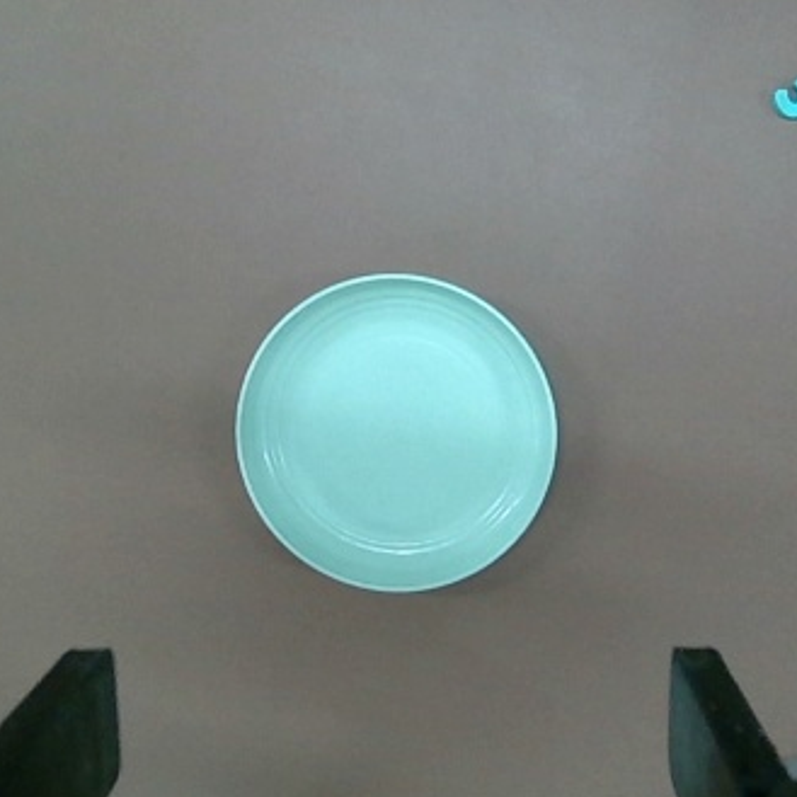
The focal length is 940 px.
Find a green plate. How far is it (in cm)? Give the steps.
Pixel: (396, 410)
Endpoints: (236, 432), (555, 432)
Size in pixels = 555 - 236 = 319 px
Physical size ≈ 19.8 cm
Distance = focal length × physical size / size in pixels = 940 × 19.8 / 319 = 58.3 cm
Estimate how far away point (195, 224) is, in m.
0.59
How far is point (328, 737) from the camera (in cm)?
61.9
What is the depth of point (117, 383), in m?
0.61
